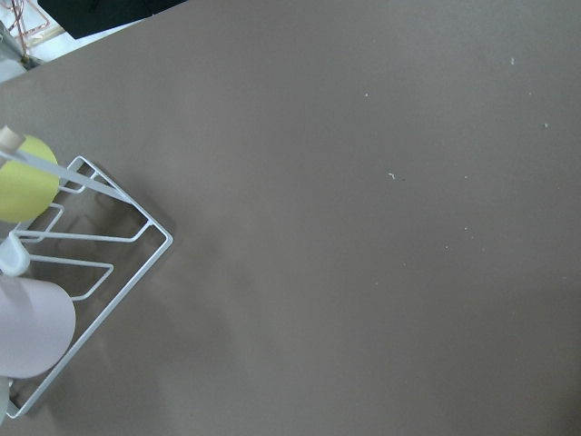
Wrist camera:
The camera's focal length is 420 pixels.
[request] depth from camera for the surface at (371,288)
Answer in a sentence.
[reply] Looking through the camera, the surface at (371,288) is about 398 millimeters away.
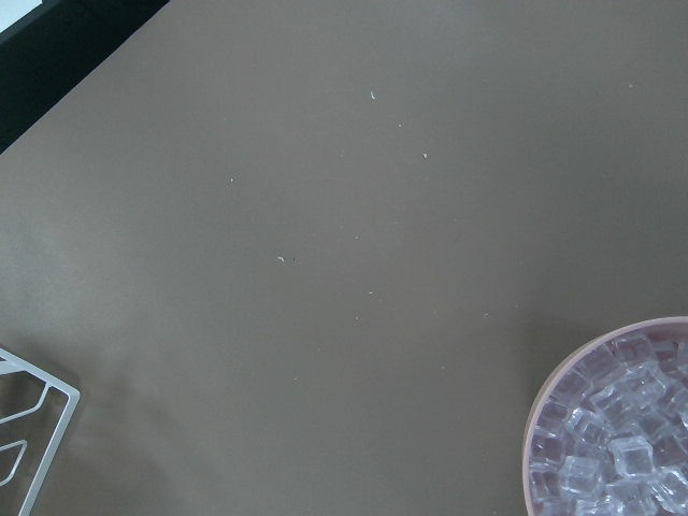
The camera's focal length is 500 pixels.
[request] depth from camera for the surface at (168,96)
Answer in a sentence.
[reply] Looking through the camera, the surface at (168,96) is about 469 millimeters away.
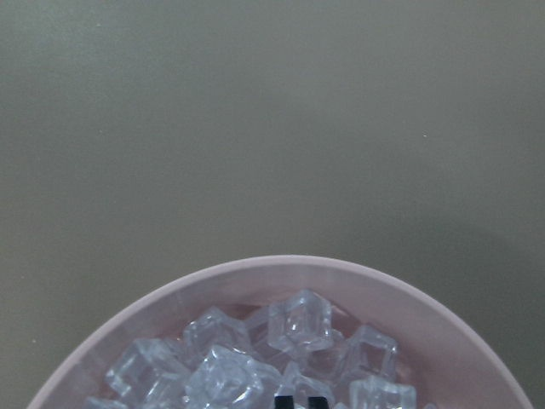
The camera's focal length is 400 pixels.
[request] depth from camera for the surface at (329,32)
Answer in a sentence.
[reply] Looking through the camera, the surface at (329,32) is about 296 millimeters away.
